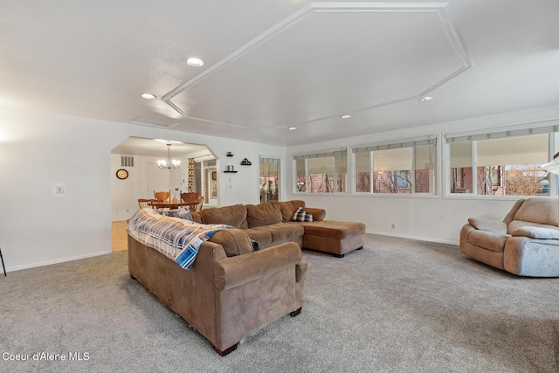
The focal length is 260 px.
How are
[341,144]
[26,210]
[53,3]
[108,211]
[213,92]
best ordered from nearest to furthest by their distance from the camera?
[53,3]
[213,92]
[26,210]
[108,211]
[341,144]

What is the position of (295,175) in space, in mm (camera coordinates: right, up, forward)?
(477, 335, 7551)

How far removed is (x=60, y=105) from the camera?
3.46 m

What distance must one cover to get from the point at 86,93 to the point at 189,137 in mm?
2359

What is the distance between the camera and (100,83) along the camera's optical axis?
2.74 metres

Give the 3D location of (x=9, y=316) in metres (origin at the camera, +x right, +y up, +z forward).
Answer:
(-2.39, -1.15, 2.26)

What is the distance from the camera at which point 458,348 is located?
1.79 metres

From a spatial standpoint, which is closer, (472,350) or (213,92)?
(472,350)

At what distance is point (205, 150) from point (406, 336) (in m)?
7.18

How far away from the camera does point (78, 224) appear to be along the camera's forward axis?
406 centimetres

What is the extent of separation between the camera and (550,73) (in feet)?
8.71

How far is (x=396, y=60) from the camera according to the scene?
2.33 meters

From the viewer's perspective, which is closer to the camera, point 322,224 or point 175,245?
point 175,245

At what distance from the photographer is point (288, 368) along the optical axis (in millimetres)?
1601

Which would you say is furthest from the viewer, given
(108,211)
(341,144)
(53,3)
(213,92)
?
(341,144)

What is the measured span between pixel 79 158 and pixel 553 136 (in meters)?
7.38

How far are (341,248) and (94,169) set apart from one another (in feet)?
13.8

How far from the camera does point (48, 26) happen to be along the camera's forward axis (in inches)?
69.4

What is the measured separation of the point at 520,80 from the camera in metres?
2.84

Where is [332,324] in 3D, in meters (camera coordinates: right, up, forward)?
(0.43, -1.13, 2.10)

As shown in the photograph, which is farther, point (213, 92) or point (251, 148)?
point (251, 148)

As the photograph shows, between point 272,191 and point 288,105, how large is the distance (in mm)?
4100

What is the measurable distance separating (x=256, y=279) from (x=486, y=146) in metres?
4.85
